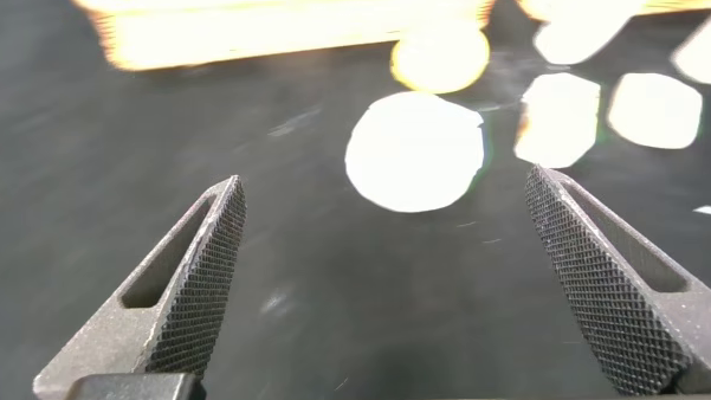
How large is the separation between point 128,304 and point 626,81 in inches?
20.56

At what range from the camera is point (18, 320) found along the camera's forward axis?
246 millimetres

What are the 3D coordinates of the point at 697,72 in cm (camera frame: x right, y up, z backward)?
(41.3, 15.3, -45.6)

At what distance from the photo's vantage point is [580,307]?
3.76 inches

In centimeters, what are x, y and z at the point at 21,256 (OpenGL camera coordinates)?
(-23.5, -4.0, -26.6)

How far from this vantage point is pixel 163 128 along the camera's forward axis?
0.334m

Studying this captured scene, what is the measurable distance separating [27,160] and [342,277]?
269 millimetres

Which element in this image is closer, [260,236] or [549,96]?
[260,236]

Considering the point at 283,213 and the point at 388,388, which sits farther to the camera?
the point at 283,213

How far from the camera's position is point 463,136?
0.355 m

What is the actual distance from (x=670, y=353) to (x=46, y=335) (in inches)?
12.42

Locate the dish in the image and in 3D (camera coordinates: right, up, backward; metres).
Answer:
(415, 150), at (0.054, 0.044, -0.339)

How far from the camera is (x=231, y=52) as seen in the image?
1.235 feet

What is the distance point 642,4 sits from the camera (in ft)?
1.627

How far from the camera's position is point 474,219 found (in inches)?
12.98

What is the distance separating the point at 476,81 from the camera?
16.18 inches

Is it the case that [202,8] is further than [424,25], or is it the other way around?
[424,25]

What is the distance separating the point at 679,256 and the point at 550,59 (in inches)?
9.60
